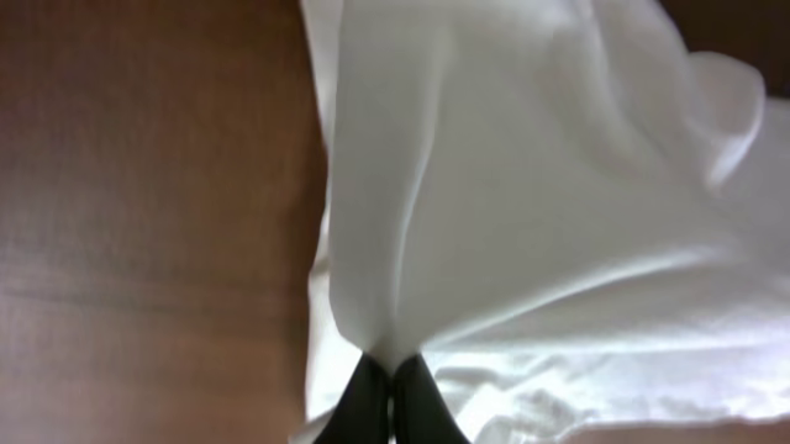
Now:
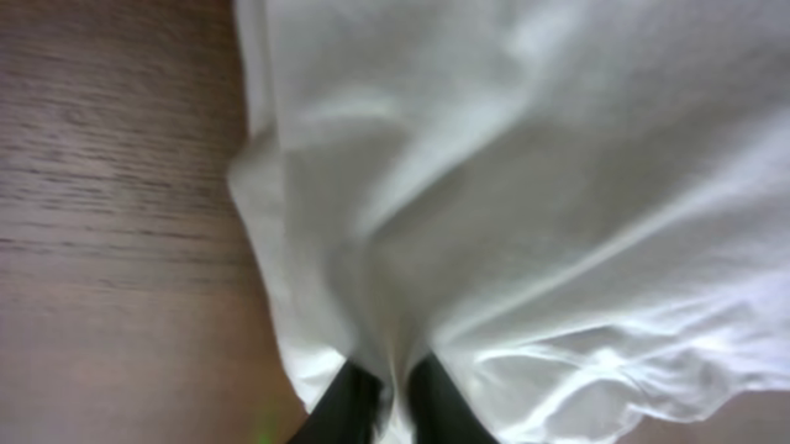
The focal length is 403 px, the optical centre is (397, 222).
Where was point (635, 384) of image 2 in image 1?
[514, 415]
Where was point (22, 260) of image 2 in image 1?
[169, 322]
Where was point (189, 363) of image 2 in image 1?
[231, 403]
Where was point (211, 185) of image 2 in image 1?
[289, 282]
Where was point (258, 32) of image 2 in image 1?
[329, 219]
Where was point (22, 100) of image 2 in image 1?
[220, 241]
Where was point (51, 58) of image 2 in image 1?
[242, 225]
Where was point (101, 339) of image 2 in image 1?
[182, 382]
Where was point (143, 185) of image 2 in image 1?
[255, 281]
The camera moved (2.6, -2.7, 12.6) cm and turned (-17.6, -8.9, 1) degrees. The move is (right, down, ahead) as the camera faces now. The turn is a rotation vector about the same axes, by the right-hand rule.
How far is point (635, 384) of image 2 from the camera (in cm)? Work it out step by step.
In image 1: (514, 415)
Lens distortion: small
With the camera's turn undone = (514, 415) rotated by (17.6, 8.9, -1) degrees = (574, 282)
Shift in y = 282 - 384 = -102 px
Pixels from centre = 282 - 222 = 60 px
Depth = (focal length · move down - pixels from centre · move ahead) / shift = (403 · (-2.7) - 60 · 12.6) / (-102) = (-1088.1 - 756) / (-102) = -1844.1 / (-102) = 18.1 cm
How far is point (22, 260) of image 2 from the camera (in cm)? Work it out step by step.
In image 1: (169, 322)
Lens distortion: small
With the camera's turn undone = (169, 322) rotated by (17.6, 8.9, -1) degrees = (251, 197)
Shift in x = 251 - 22 = 229 px
Pixels from centre = 251 - 397 = -146 px
Depth = (focal length · move right - pixels from centre · move ahead) / shift = (403 · 2.6 - (-146) · 12.6) / 229 = (1047.8 - (-1839.6)) / 229 = 2887.4 / 229 = 12.6 cm
